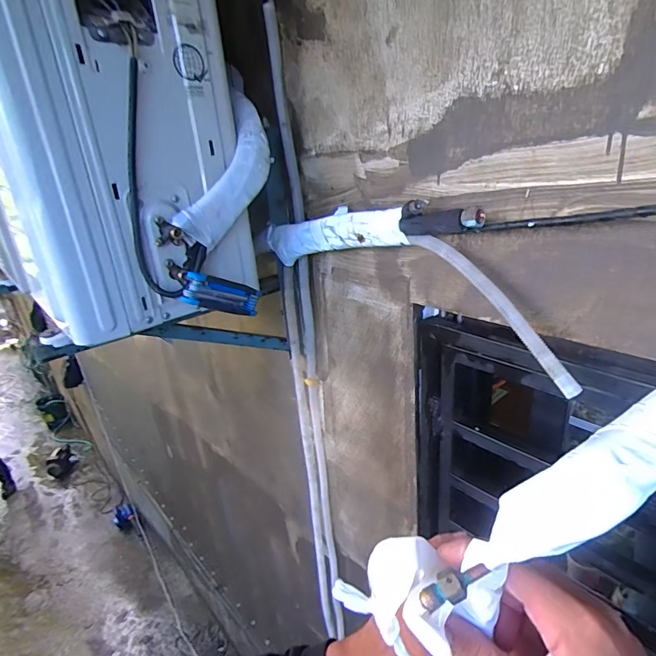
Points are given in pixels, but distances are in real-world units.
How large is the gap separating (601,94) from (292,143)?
0.452 metres

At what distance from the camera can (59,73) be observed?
0.491 meters

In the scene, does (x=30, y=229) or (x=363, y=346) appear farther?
(x=363, y=346)

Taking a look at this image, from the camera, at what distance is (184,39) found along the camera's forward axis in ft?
1.858

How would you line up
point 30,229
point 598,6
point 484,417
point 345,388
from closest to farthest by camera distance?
point 598,6 → point 30,229 → point 484,417 → point 345,388

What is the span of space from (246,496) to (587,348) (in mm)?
1398

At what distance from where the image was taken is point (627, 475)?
0.666ft

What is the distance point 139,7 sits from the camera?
56.7 centimetres

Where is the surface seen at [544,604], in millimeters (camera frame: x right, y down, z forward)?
(117, 149, 234)

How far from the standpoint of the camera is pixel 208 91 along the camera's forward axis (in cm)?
59.9

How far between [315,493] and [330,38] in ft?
3.022

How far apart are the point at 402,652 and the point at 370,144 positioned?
0.607 m

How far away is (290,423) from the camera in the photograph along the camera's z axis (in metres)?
1.219

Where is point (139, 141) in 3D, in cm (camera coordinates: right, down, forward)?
(-23.8, -23.5, 54.3)

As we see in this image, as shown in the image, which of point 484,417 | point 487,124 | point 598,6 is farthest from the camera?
point 484,417

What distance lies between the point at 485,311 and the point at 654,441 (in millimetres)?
387

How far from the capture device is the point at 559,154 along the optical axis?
0.460m

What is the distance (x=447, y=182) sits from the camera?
1.849 feet

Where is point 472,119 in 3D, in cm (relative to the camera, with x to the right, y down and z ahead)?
(17.2, -24.8, 51.4)

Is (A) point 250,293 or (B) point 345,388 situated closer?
(A) point 250,293

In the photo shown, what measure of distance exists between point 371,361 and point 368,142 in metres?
0.376

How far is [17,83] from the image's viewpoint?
478 mm

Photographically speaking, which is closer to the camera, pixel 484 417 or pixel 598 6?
pixel 598 6
